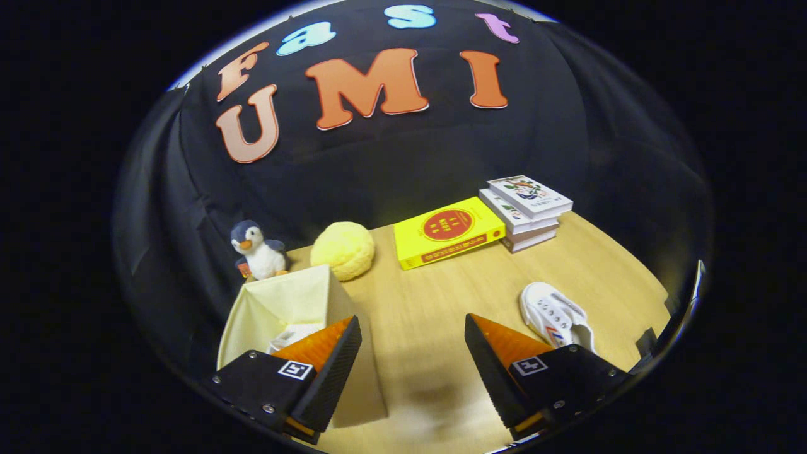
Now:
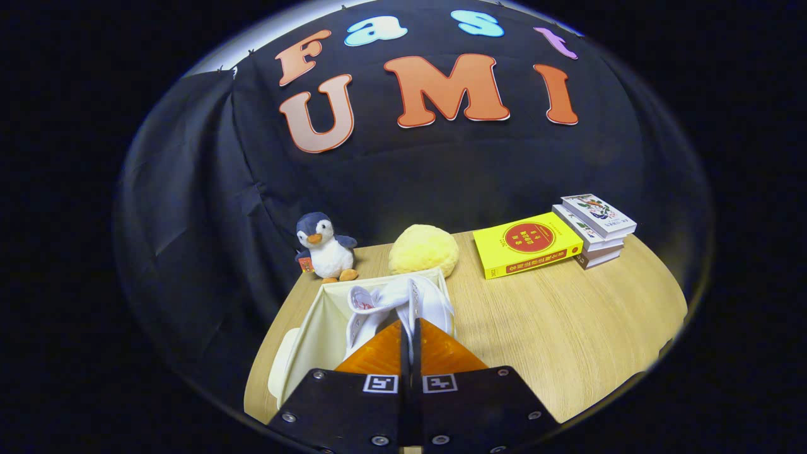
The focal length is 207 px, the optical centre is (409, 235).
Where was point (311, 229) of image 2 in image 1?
[241, 236]
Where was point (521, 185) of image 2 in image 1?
[445, 174]
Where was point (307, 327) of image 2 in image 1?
[232, 321]
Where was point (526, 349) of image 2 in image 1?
[440, 338]
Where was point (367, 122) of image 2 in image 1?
[290, 128]
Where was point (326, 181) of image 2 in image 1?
[260, 188]
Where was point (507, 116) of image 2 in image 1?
[425, 106]
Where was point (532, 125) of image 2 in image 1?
[455, 113]
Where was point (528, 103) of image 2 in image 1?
[451, 90]
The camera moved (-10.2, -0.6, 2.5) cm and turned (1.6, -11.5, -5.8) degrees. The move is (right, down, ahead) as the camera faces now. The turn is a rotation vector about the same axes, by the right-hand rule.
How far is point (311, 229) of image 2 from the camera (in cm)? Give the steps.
In image 1: (241, 236)
Lens distortion: too large to triangulate
Estimated depth ≈ 45.0 cm
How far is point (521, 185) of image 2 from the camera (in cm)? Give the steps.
In image 1: (445, 174)
Lens distortion: too large to triangulate
Estimated depth ≈ 60.1 cm
